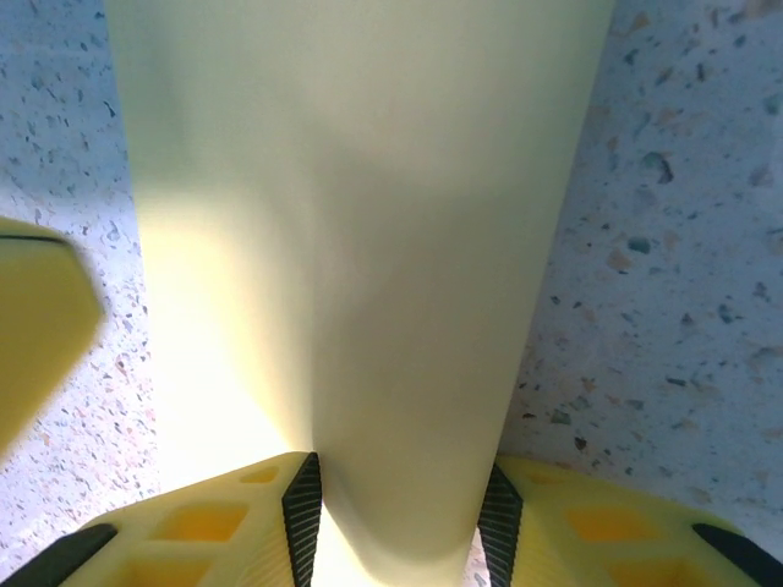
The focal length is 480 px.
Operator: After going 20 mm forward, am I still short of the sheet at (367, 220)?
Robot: No.
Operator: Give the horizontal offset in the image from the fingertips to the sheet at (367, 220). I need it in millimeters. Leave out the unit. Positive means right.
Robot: -6
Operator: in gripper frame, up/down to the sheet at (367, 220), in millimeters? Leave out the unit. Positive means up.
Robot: +49
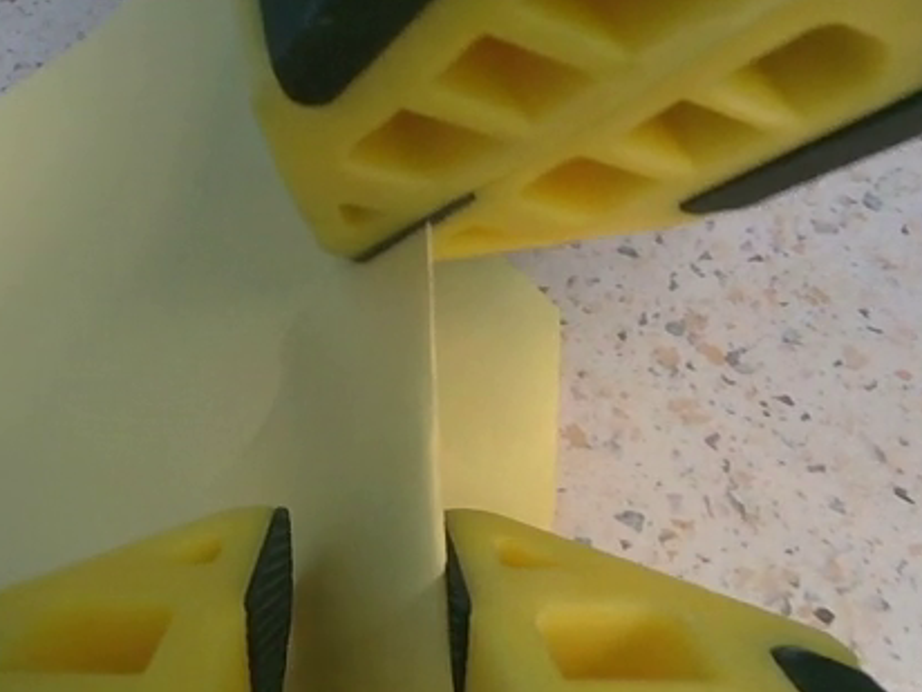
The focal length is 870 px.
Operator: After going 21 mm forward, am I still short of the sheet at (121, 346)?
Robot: Yes.
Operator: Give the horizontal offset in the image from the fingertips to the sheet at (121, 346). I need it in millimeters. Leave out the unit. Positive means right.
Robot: -37
